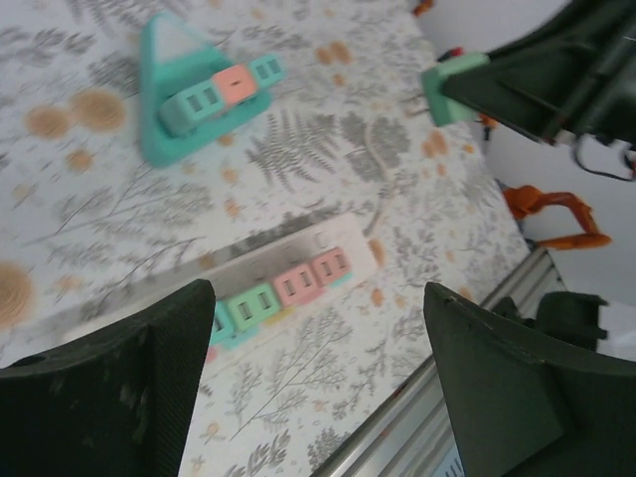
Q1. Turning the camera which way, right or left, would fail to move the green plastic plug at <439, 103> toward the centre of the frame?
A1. left

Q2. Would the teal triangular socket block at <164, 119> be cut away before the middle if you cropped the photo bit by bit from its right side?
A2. no

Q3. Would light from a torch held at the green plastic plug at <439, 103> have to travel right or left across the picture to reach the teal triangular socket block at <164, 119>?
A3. left

